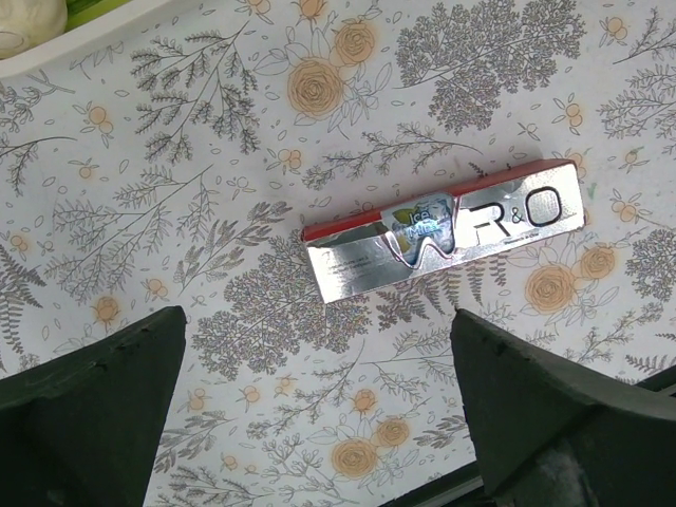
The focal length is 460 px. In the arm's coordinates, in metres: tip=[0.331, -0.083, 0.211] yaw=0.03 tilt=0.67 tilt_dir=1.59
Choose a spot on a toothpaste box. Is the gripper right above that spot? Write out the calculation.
Toothpaste box: at (488, 216)
Where the gripper would land: (315, 239)
Offset right in the picture: about 0.116 m
Offset up in the picture: about 0.017 m
Picture right, in the arm's axes = (cos(yaw), sin(yaw)) = (cos(0.03), sin(0.03)) = (1.000, 0.030)
Picture up, in the arm's axes = (-sin(yaw), cos(yaw)) = (-0.030, 1.000)
Move = offset right * picture right + offset up * picture up = 0.116 * (1.000, 0.030) + 0.017 * (-0.030, 1.000) = (0.115, 0.020) m
New position = tip + move = (0.331, -0.083) + (0.115, 0.020) = (0.446, -0.063) m
Distance to move = sqrt(0.115^2 + 0.020^2) = 0.117 m
Lined up (within 0.02 m)? 0.117 >= 0.02, so no
